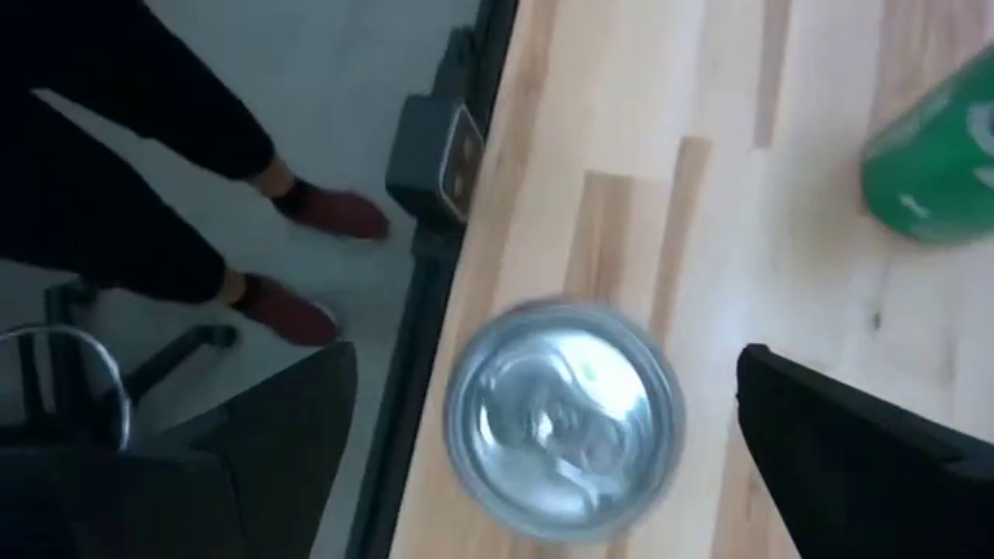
Align with the green can located at (937, 163): left or right? Return JSON.
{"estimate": "right"}
How far should I advance the hand so its fingertips are level with the green can located at (937, 163) in mm? Return JSON.
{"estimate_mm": 105}
What up/down adjustment of the end effector, in its own frame, centers it on the green can located at (937, 163) in mm? Return JSON. Count down as positive.
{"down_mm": -32}
